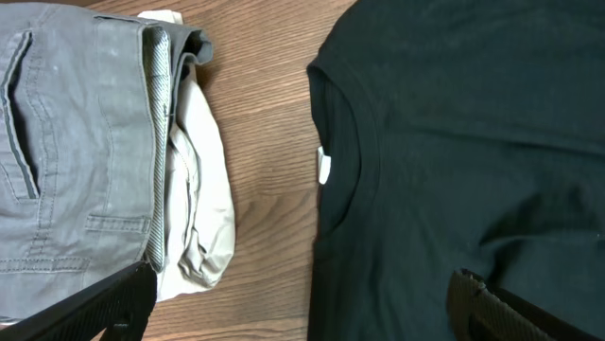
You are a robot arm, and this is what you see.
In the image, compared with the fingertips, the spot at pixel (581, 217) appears higher.
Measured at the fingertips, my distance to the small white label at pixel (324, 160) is 21.0 cm.
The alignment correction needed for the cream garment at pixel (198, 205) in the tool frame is 9.9 cm left and 8.5 cm down.
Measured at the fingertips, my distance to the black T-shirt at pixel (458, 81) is 27.5 cm.
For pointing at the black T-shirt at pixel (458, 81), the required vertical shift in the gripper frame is up.
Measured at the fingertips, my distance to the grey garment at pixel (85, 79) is 22.2 cm.
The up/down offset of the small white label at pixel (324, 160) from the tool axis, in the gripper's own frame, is 5.0 cm down.
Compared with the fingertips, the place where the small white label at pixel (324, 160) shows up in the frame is higher.
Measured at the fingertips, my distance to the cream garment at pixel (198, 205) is 22.0 cm.
